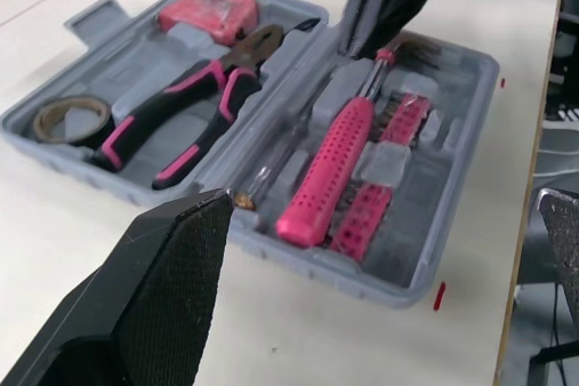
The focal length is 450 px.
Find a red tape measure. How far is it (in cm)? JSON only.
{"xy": [214, 7], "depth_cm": 32.4}
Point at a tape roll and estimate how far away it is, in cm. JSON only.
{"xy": [71, 114], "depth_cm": 26.1}
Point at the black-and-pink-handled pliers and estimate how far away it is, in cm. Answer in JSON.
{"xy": [217, 126], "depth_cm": 26.0}
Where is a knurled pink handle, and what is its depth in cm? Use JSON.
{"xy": [329, 166], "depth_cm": 23.6}
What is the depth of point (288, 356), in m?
0.19
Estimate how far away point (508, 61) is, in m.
0.35
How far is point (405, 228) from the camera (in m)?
0.23
